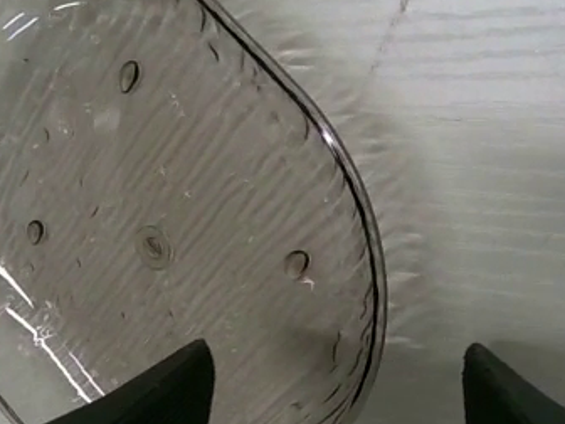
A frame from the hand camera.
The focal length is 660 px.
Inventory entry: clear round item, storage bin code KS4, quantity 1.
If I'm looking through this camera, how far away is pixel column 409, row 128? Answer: About 0.146 metres.
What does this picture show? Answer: A clear, round-edged object with small circular marks lies on a pale grey surface, with two dark gripper fingers at the bottom of the view.
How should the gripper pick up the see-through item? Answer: Gently, by its rim.
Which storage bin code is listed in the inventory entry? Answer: The storage bin code listed is KS4.
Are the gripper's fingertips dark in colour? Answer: Yes, the gripper's fingertips are dark.
